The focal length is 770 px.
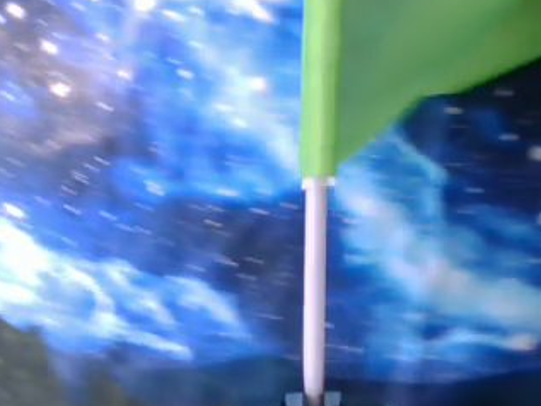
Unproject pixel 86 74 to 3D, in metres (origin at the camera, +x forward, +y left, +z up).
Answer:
(0.490, 0.114, 0.080)

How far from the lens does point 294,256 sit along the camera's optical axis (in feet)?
1.56

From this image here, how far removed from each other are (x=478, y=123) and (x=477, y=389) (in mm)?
160

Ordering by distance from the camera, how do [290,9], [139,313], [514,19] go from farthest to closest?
1. [139,313]
2. [290,9]
3. [514,19]

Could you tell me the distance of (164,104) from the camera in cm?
48.2

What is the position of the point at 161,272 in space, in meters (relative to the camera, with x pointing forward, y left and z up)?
(0.492, 0.068, -0.043)

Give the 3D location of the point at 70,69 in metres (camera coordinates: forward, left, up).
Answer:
(0.491, 0.124, 0.084)

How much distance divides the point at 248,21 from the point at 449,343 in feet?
0.75

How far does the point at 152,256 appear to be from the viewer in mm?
492

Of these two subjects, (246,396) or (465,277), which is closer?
(465,277)

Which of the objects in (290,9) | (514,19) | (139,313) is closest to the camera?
(514,19)

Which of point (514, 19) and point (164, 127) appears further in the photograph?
point (164, 127)

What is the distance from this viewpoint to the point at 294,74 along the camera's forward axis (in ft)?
1.53

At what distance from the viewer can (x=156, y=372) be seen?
0.50 meters

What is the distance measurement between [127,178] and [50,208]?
5.4cm

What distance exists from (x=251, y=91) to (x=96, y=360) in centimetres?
19.9

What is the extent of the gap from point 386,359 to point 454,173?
0.12 metres

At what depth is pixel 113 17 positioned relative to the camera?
48.3cm

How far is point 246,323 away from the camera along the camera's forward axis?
0.48 m

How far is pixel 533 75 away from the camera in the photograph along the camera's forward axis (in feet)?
1.44

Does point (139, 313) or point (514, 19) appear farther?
point (139, 313)

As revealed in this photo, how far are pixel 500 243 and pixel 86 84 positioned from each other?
10.73 inches

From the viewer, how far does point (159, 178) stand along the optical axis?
48.7 cm
